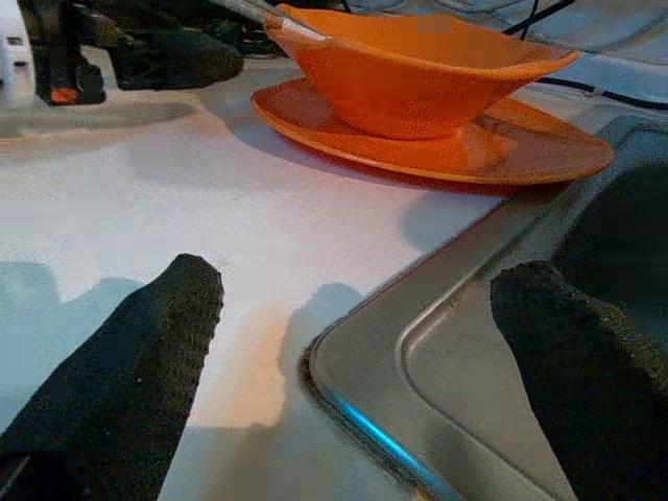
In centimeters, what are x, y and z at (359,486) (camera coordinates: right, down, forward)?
(0.7, 5.8, 9.8)

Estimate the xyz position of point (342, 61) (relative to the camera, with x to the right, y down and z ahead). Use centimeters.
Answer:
(0.6, -9.2, 21.4)

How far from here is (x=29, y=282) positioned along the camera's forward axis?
14.6 cm

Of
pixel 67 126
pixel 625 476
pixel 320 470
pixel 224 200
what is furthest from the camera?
pixel 67 126

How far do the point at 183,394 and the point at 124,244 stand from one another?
10.7cm

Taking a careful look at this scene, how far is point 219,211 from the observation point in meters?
0.190

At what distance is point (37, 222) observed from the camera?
17.3 centimetres

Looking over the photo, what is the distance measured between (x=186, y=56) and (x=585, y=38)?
1.370 feet

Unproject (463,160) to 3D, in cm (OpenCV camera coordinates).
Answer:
(8.1, -4.9, 25.5)

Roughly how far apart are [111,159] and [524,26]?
1.471ft

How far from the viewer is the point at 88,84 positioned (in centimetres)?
22.3

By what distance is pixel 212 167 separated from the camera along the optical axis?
0.224 m

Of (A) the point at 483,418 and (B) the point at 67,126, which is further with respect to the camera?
(B) the point at 67,126

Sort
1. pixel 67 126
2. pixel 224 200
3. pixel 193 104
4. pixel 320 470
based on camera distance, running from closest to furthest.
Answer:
pixel 320 470
pixel 224 200
pixel 67 126
pixel 193 104

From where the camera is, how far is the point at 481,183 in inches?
8.31

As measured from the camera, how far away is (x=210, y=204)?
195mm

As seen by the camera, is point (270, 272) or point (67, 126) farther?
point (67, 126)

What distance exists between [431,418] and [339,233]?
92 mm

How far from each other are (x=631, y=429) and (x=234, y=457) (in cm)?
8.4

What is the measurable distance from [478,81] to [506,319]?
0.513 feet

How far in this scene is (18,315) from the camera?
0.439 feet

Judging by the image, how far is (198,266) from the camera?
94 mm

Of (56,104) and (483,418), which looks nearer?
(483,418)
